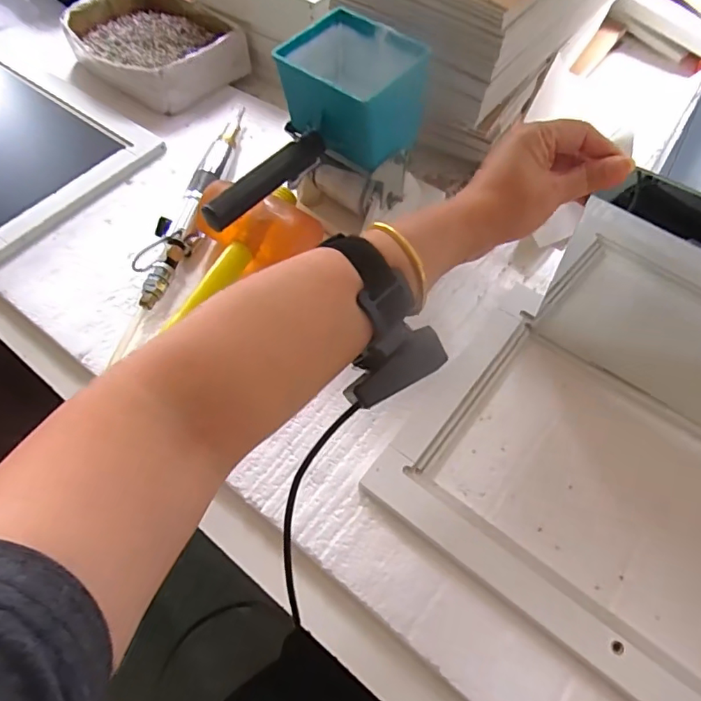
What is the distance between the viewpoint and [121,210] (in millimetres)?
618

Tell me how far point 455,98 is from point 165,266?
0.339 meters

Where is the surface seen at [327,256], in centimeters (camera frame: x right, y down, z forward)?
(-1.3, -5.4, 30.5)

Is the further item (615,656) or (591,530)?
(591,530)

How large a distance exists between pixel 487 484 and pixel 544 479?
4.8cm

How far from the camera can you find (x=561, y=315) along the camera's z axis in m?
0.562

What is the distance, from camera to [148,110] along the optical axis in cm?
69.0

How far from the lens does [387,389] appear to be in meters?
0.342

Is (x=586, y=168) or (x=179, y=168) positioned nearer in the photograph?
(x=586, y=168)

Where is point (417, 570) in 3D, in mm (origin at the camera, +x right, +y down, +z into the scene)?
(52, 168, 405)

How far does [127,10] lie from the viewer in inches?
30.96

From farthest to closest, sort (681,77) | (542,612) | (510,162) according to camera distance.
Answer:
(681,77)
(542,612)
(510,162)

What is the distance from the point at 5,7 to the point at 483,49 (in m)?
0.831

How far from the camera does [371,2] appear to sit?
1.708 feet

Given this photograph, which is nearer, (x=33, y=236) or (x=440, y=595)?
(x=440, y=595)

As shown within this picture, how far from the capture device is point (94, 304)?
21.12 inches

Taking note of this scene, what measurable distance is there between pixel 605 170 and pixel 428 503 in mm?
276

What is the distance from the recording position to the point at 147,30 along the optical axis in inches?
30.30

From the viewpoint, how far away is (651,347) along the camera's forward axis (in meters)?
0.548

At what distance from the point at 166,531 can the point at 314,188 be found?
1.428 feet

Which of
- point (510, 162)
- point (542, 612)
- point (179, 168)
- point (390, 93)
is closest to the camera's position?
point (510, 162)

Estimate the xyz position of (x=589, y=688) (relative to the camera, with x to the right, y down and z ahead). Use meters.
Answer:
(0.165, 0.232, 0.363)

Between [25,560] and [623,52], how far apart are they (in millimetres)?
979
